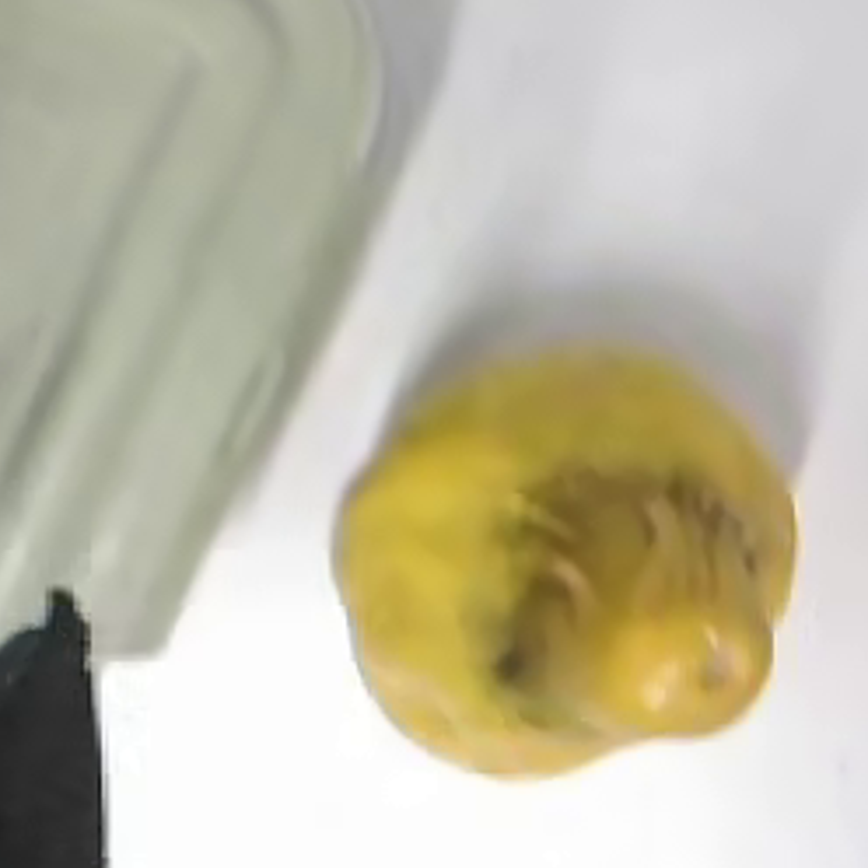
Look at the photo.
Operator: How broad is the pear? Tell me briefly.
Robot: The pear has a width of 7.7 cm.
